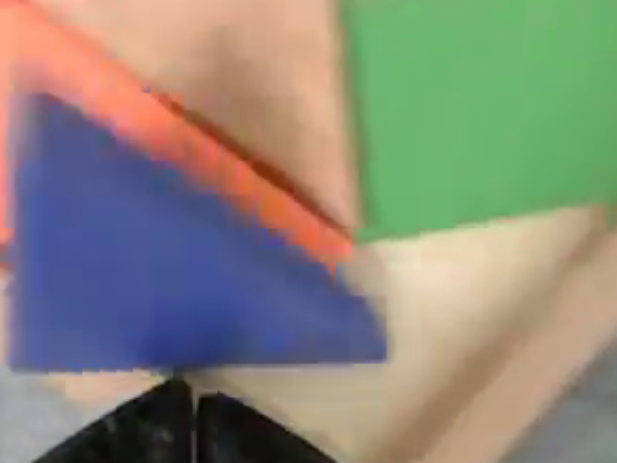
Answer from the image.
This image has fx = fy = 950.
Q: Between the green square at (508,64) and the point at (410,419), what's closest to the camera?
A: the green square at (508,64)
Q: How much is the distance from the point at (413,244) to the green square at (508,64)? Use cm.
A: roughly 2.6 cm
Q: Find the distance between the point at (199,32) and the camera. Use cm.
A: roughly 11.0 cm
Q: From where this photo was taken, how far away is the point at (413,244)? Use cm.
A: roughly 12.5 cm
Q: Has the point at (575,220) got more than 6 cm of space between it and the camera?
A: yes
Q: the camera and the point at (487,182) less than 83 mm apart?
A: no
